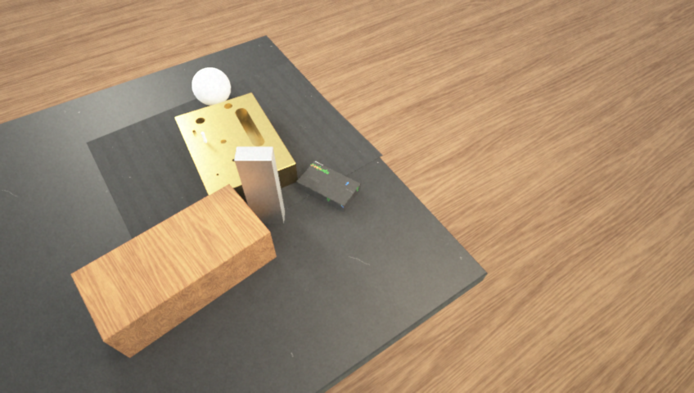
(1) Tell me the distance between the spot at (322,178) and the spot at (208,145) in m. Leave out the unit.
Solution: 0.187
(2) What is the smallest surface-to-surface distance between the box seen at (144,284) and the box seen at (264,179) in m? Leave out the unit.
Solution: 0.005
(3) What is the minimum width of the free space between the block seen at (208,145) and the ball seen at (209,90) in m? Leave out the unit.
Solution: 0.029
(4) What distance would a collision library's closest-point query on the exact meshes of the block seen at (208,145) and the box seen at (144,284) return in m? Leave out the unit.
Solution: 0.010
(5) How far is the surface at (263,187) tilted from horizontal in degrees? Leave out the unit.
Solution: 90
